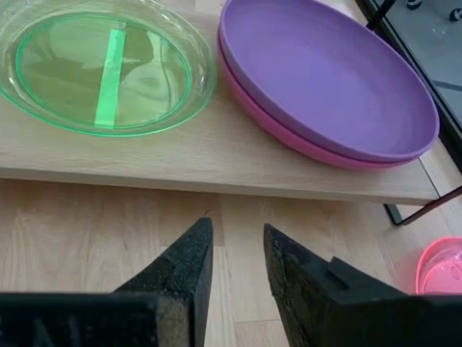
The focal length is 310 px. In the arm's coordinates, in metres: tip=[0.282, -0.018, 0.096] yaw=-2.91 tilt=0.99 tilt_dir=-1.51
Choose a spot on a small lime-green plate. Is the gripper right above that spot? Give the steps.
Small lime-green plate: at (100, 64)
Where the gripper would land: (193, 280)
Offset right in the image ≈ -0.073 m
Offset up in the image ≈ 0.147 m
Image right, in the arm's axes = (cos(yaw), sin(yaw)) = (cos(-2.91), sin(-2.91)) = (-0.973, -0.230)
Image up, in the arm's axes = (-sin(yaw), cos(yaw)) = (0.230, -0.973)
Move = offset right × image right + offset up × image up = -0.073 × (-0.973, -0.230) + 0.147 × (0.230, -0.973) = (0.105, -0.126) m
New position = tip + move = (0.282, -0.018) + (0.105, -0.126) = (0.387, -0.144) m
Length of the move = √(0.105² + (-0.126)²) = 0.164 m
Lined up (within 0.02 m)? 0.164 ≥ 0.02, so no
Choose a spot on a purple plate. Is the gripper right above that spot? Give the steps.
Purple plate: at (319, 70)
Where the gripper would land: (193, 280)
Offset right in the image ≈ 0.109 m
Offset up in the image ≈ 0.192 m
Image right, in the arm's axes = (cos(yaw), sin(yaw)) = (cos(-2.91), sin(-2.91)) = (-0.973, -0.230)
Image up, in the arm's axes = (-sin(yaw), cos(yaw)) = (0.230, -0.973)
Move = offset right × image right + offset up × image up = 0.109 × (-0.973, -0.230) + 0.192 × (0.230, -0.973) = (-0.062, -0.212) m
New position = tip + move = (0.282, -0.018) + (-0.062, -0.212) = (0.220, -0.230) m
Length of the move = √((-0.062)² + (-0.212)²) = 0.221 m
Lined up (within 0.02 m)? 0.221 ≥ 0.02, so no
